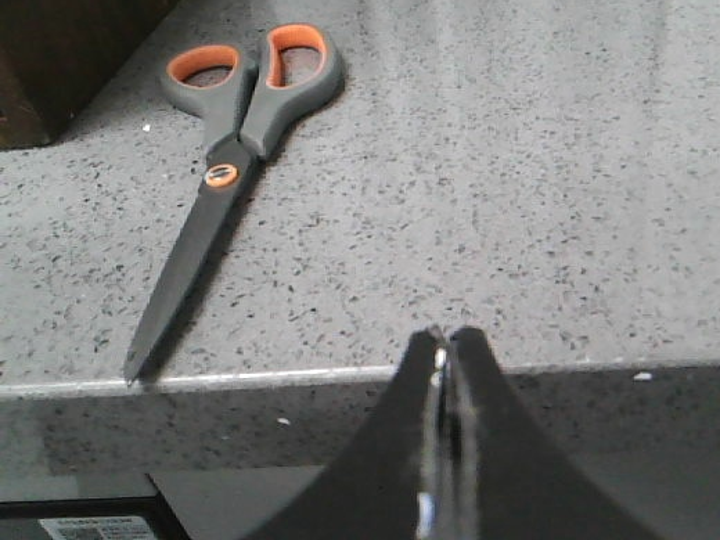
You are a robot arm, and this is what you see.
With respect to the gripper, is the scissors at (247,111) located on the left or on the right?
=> left
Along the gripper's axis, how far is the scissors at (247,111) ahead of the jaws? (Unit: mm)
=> 166 mm
